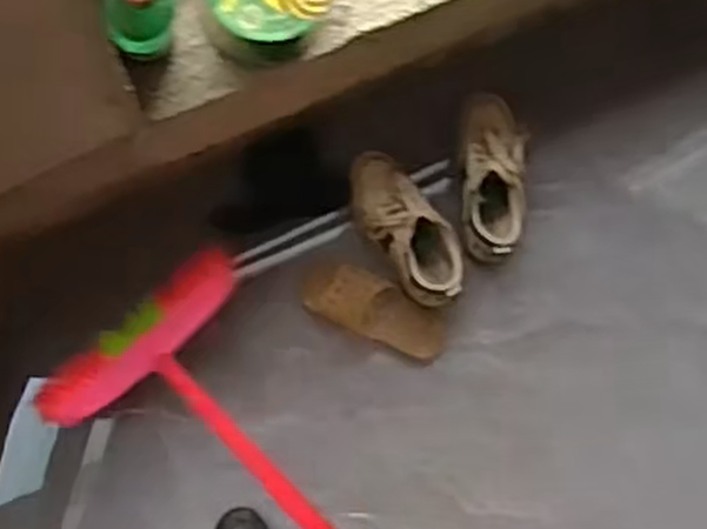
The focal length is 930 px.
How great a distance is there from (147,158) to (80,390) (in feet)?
1.061

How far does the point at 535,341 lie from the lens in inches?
55.18

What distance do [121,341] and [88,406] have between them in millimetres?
97

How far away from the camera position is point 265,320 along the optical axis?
4.196 ft

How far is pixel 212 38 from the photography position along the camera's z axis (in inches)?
42.01

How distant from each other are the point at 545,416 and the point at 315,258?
41.9 cm

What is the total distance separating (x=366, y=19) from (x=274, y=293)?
1.297ft

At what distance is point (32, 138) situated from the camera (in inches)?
34.91

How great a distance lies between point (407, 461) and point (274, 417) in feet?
0.703

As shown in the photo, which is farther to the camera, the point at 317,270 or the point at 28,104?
the point at 317,270

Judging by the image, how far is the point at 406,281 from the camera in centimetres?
133.5

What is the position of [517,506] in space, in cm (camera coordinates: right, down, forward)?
(23.9, 35.7, 138.3)

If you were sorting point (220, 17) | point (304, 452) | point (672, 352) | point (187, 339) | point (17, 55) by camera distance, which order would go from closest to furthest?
point (17, 55)
point (220, 17)
point (187, 339)
point (304, 452)
point (672, 352)

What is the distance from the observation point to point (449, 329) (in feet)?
4.521

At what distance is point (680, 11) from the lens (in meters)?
1.668

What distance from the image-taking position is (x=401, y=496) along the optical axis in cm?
134.7

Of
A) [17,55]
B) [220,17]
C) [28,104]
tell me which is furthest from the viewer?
[220,17]

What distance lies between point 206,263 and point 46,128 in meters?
0.394

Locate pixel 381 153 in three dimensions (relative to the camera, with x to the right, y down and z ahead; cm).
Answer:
(4.0, -16.3, 139.4)

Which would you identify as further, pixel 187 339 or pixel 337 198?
pixel 337 198

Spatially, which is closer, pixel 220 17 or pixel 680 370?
pixel 220 17

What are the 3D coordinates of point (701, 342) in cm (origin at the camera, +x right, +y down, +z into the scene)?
(52.3, 12.0, 146.0)

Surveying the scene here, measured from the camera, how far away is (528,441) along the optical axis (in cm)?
139.7
